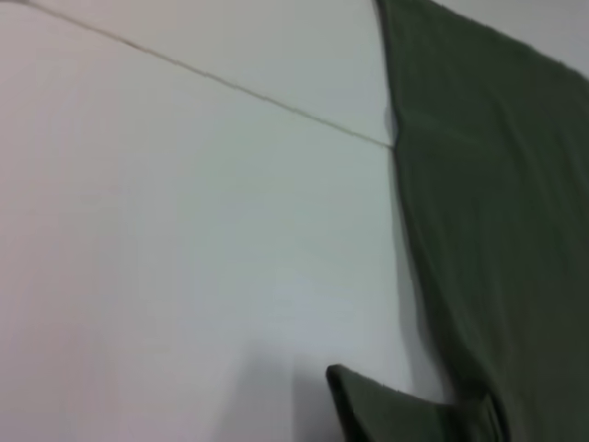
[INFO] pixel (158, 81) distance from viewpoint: 32 cm.
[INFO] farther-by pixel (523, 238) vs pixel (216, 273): 13 cm.
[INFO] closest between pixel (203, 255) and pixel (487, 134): Pixel (203, 255).
